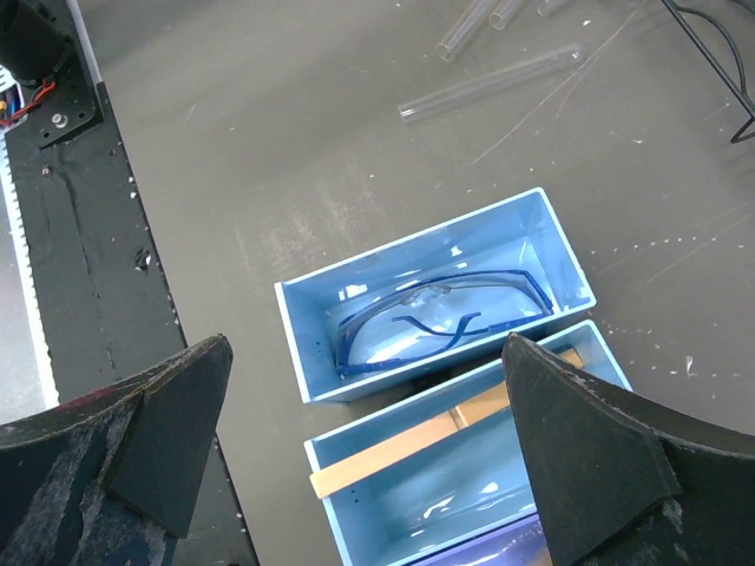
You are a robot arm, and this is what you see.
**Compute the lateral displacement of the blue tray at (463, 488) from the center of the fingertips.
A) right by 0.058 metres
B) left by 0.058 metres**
A) right by 0.058 metres

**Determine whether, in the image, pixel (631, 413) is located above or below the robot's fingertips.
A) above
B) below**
B) below

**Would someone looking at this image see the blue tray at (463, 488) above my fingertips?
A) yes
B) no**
B) no

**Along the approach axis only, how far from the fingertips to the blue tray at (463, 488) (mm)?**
10 millimetres

